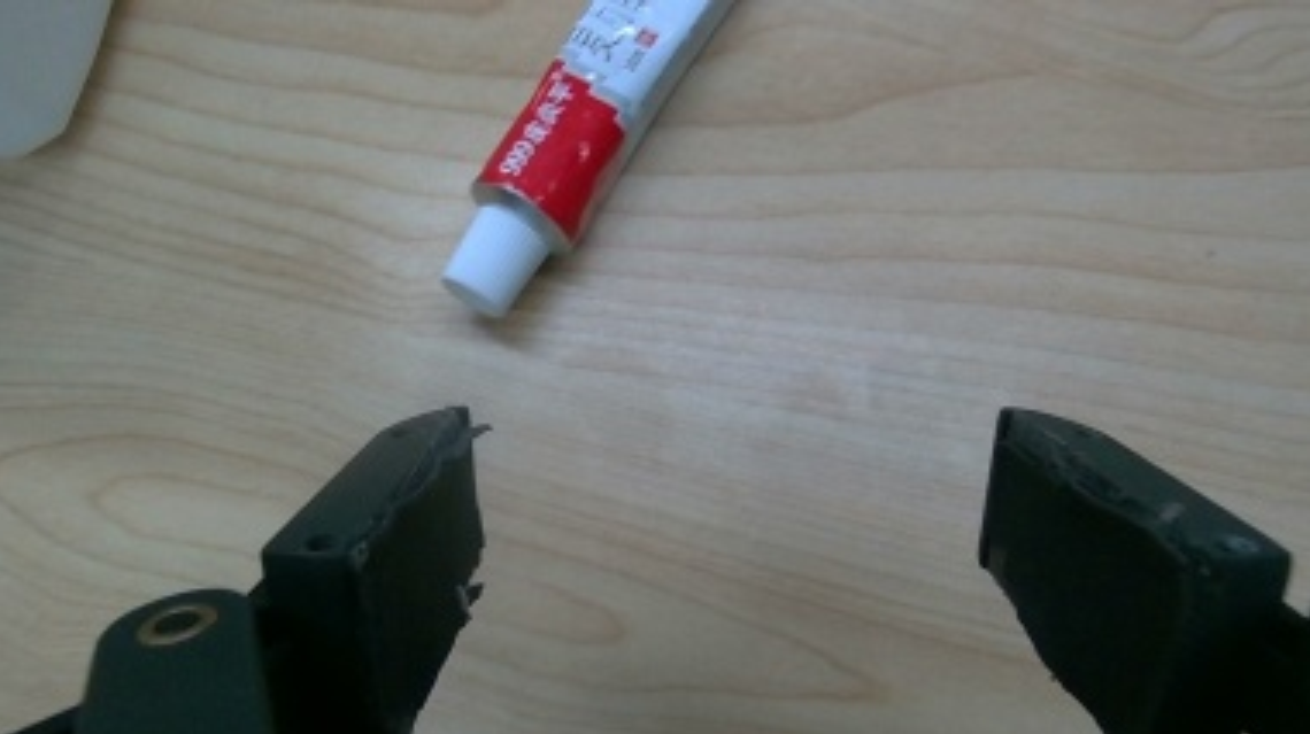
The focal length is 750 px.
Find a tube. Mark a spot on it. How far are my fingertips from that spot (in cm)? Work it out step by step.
Where the fingertips would meet: pixel (730, 456), depth ≈ 11.2 cm
Tube: pixel (639, 39), depth ≈ 13.7 cm
Forward = object depth − fingertip depth = 13.7 − 11.2 = 2.5 cm
Right of the fingertips ≈ -1.5 cm
Down from the fingertips ≈ -7.5 cm
Total distance = √(forward² + right² + down²) = √(2.5² + (-1.5)² + (-7.5)²) = 8.0 cm
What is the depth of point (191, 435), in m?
0.144
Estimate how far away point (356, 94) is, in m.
0.157
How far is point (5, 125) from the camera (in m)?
0.142
